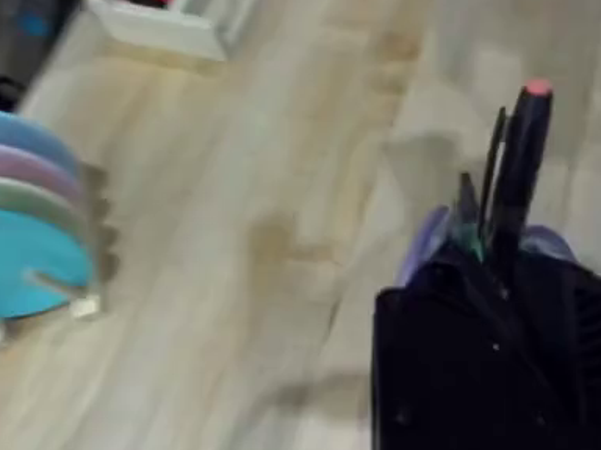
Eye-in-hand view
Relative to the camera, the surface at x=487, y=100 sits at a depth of 422 mm.
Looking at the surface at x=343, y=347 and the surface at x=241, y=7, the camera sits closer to the surface at x=343, y=347.
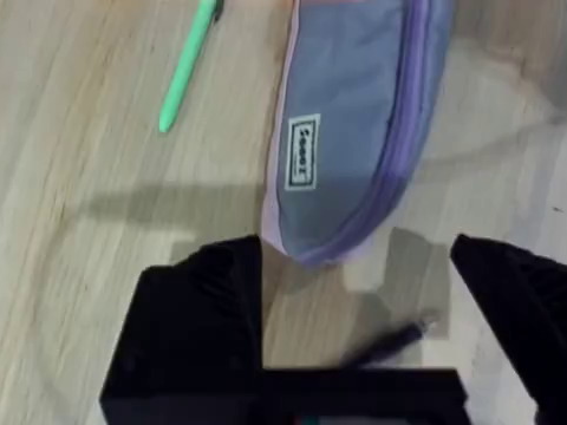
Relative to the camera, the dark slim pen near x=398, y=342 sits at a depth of 278 mm.
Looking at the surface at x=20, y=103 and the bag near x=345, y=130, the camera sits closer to the bag near x=345, y=130.
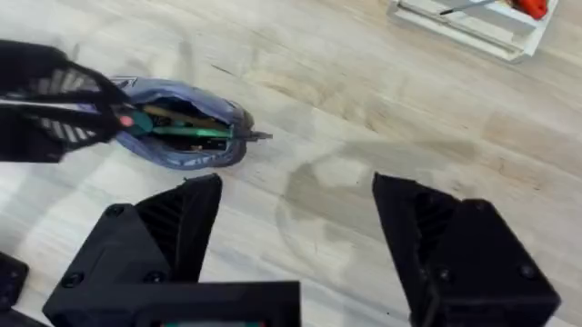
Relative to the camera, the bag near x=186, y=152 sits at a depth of 426 mm.
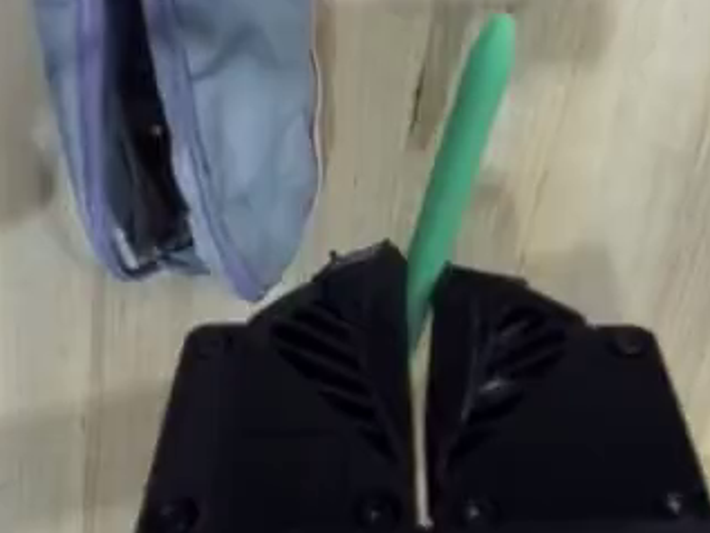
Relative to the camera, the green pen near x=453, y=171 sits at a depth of 190 mm.
